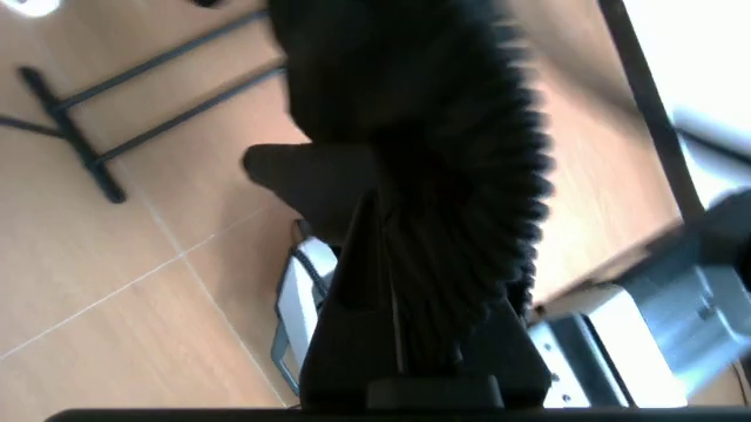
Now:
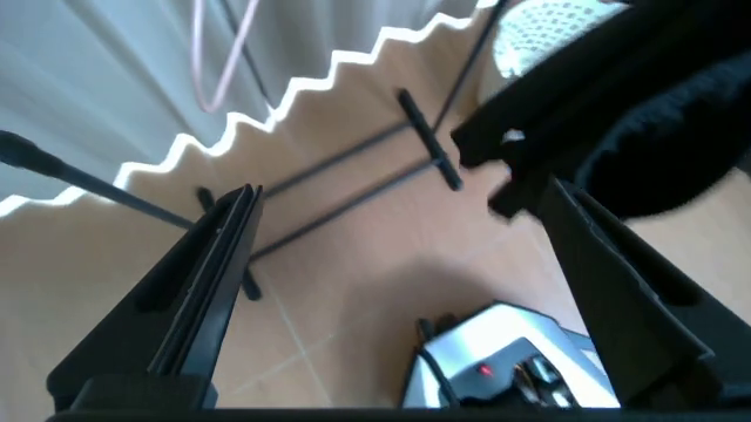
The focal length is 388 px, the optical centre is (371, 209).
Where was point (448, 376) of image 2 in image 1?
[322, 275]
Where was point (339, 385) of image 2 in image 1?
[223, 284]
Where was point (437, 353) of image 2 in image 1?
[311, 253]
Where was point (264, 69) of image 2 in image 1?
out of view
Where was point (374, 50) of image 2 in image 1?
out of view
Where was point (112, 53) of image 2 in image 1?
out of view
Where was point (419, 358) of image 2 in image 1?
[293, 258]
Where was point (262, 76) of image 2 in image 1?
out of view
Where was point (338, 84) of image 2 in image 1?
out of view
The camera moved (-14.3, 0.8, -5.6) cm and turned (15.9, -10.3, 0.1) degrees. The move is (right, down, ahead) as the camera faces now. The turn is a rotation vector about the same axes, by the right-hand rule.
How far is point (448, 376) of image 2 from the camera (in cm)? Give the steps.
In image 1: (322, 275)
Lens distortion: small
With the camera's turn undone = (322, 275) rotated by (-15.9, 10.3, -0.1) degrees = (391, 394)
Disparity in x = 391 − 448 = -57 px
Pixels from centre = 391 − 371 = 20 px
Depth = (focal length × move right − pixels from centre × move ahead) / disparity = (388 × (-14.3) − 20 × (-5.6)) / (-57) = (-5548.4 − (-112)) / (-57) = -5436.4 / (-57) = 95.4 cm
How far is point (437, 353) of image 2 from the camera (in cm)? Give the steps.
In image 1: (311, 253)
Lens distortion: small
With the camera's turn undone = (311, 253) rotated by (-15.9, 10.3, -0.1) degrees = (380, 368)
Disparity in x = 380 − 437 = -57 px
Pixels from centre = 380 − 371 = 9 px
Depth = (focal length × move right − pixels from centre × move ahead) / disparity = (388 × (-14.3) − 9 × (-5.6)) / (-57) = (-5548.4 − (-50.4)) / (-57) = -5498 / (-57) = 96.5 cm
